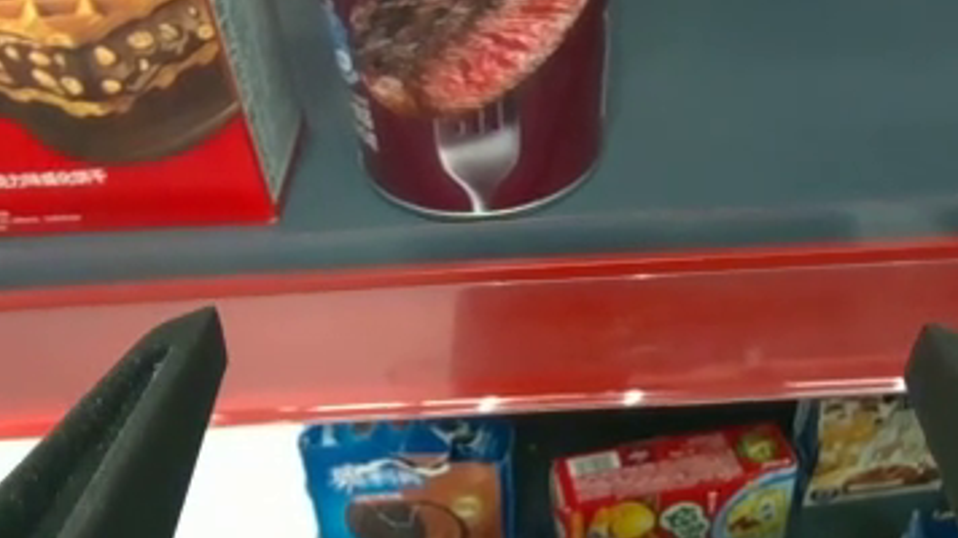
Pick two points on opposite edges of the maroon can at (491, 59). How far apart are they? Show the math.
Actual size: about 6.2 cm
Edge pixels: (337, 59), (606, 59)
Size in pixels = 606 - 337 = 269 px
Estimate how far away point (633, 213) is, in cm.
22.1
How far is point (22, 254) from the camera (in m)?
0.22
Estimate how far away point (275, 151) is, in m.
0.22
